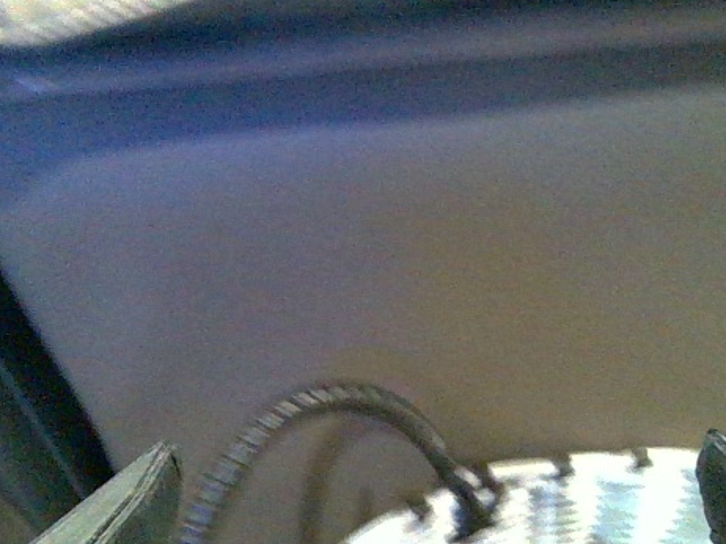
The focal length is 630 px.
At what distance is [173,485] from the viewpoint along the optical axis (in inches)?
3.85

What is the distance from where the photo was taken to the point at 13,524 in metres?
0.354

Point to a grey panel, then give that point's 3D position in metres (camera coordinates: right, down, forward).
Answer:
[420,241], at (0.022, -0.012, 0.246)

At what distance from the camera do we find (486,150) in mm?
225

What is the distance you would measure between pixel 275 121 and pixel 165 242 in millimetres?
73

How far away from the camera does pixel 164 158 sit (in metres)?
0.240

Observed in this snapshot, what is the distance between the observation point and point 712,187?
0.224 meters

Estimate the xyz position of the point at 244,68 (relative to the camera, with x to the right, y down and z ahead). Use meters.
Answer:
(-0.040, -0.069, 0.218)

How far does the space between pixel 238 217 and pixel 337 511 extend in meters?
0.189

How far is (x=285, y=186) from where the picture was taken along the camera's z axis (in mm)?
241

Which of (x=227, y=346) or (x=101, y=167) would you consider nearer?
(x=101, y=167)

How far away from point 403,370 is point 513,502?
81 mm

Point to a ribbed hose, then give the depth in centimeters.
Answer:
[327,400], 22.7 centimeters

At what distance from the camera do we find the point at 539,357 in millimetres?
269

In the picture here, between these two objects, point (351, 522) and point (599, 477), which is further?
point (351, 522)

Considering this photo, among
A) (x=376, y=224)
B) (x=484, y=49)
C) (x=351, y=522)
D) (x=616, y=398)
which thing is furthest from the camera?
(x=351, y=522)

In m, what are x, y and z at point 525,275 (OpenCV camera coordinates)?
(0.065, 0.002, 0.250)

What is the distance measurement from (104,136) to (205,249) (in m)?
0.057

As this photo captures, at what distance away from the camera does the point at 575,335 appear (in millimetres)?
262
